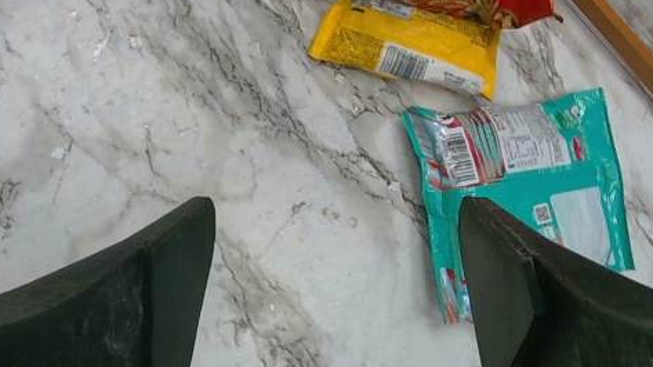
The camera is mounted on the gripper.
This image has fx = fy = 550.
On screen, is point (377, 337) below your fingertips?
Yes.
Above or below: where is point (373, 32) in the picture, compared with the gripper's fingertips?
Above.
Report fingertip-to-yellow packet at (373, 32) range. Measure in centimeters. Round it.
Approximately 21 cm.
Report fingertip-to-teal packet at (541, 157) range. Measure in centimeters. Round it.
Approximately 24 cm.
